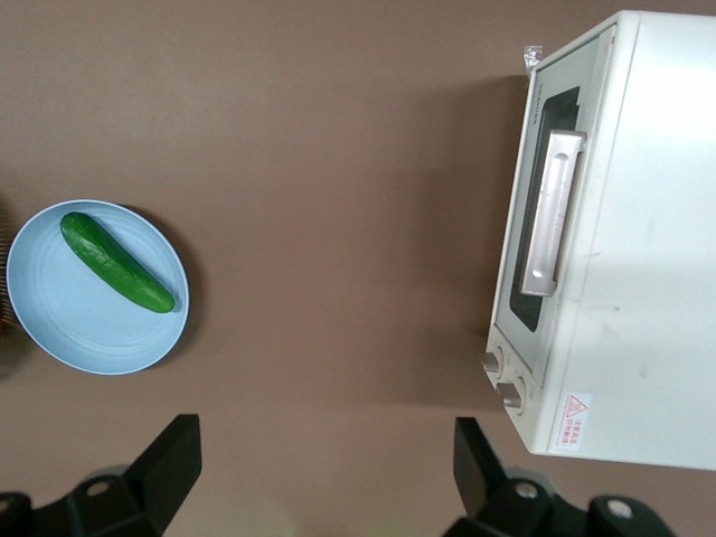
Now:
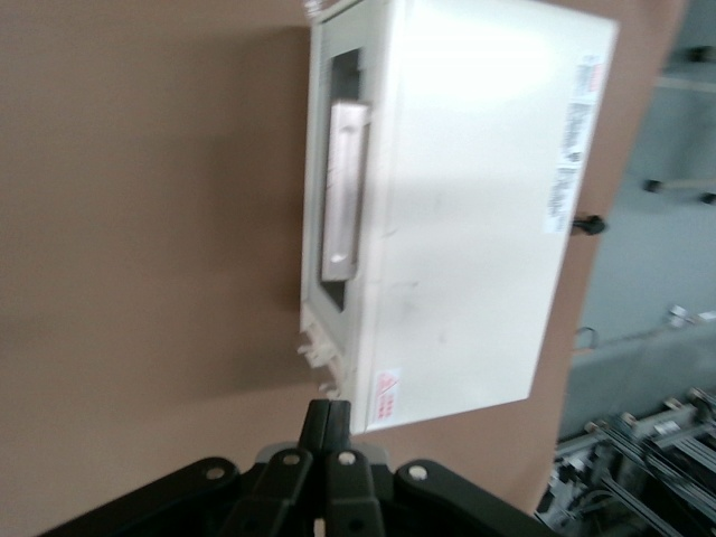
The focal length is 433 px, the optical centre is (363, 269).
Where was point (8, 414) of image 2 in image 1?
[249, 376]
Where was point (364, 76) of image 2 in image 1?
[580, 110]
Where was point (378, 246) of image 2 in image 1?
[581, 265]
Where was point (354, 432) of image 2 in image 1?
[533, 452]
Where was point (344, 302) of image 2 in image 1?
[537, 321]
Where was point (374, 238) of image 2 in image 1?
[577, 257]
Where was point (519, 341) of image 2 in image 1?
out of view
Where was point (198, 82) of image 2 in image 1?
[425, 125]
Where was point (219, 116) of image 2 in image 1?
[438, 153]
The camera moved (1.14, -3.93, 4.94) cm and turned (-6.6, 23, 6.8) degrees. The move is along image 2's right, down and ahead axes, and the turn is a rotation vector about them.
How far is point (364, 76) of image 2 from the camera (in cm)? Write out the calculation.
Same point in image 1: (580, 110)
Lens distortion: small
Corrected for the turn = (580, 110) rotated by (6.6, -23, -6.8) degrees = (375, 56)
Shift in y = 56 − 76 = -20 px
Pixels from centre = 56 − 269 = -213 px
Depth = (focal length × move down − pixels from centre × move ahead) ÷ shift = (433 × (-3.93) − (-213) × 4.94) ÷ (-20) = (-1701.69 − (-1052.22)) ÷ (-20) = -649.47 ÷ (-20) = 32.5 cm
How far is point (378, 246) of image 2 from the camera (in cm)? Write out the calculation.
Same point in image 1: (581, 265)
Lens distortion: small
Corrected for the turn = (581, 265) rotated by (6.6, -23, -6.8) degrees = (388, 204)
Shift in y = 204 − 246 = -42 px
Pixels from centre = 204 − 269 = -65 px
Depth = (focal length × move down − pixels from centre × move ahead) ÷ shift = (433 × (-3.93) − (-65) × 4.94) ÷ (-42) = (-1701.69 − (-321.1)) ÷ (-42) = -1380.59 ÷ (-42) = 32.9 cm
